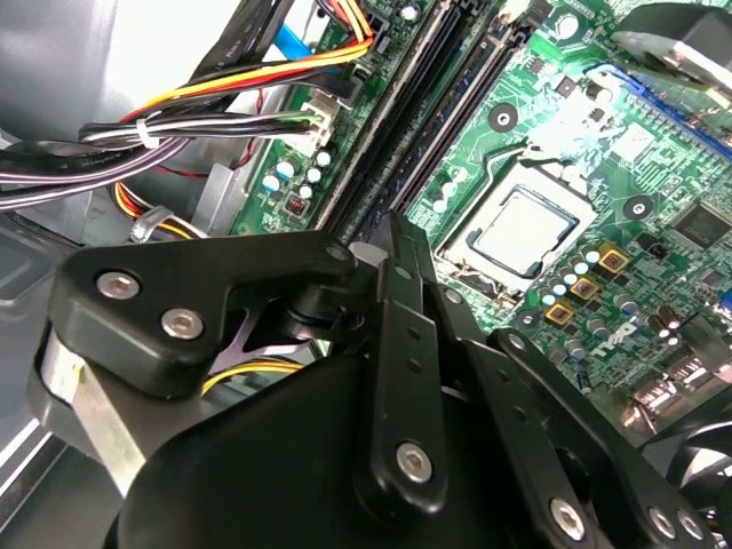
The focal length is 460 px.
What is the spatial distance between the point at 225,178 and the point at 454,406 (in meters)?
0.172

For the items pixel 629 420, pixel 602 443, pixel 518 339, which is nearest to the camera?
pixel 602 443

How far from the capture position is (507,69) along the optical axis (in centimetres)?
17.9

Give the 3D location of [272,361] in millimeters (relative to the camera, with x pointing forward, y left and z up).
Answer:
(233, 47, -47)

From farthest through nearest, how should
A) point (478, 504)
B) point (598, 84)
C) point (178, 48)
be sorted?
point (178, 48), point (598, 84), point (478, 504)

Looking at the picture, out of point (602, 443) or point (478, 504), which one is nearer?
point (478, 504)

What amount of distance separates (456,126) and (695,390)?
19.1cm

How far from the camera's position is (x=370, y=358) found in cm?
8.6

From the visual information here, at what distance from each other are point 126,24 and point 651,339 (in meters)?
0.300

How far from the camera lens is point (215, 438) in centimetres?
6.2

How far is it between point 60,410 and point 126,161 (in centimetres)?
10.4

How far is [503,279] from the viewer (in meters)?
0.222

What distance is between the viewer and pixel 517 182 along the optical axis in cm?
19.7

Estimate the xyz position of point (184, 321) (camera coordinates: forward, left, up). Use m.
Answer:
(0.074, 0.030, -0.008)

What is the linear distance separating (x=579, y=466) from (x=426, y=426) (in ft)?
0.158

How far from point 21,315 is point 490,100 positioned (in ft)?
0.629

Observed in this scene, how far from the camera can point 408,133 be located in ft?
0.628

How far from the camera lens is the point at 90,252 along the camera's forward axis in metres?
0.077

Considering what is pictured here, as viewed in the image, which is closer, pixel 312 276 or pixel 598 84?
pixel 312 276

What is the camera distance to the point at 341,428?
0.074 metres

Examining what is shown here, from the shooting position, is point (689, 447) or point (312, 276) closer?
point (312, 276)

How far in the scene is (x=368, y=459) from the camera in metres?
0.063

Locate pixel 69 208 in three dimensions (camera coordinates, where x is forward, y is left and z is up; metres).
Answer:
(0.182, 0.120, 0.025)
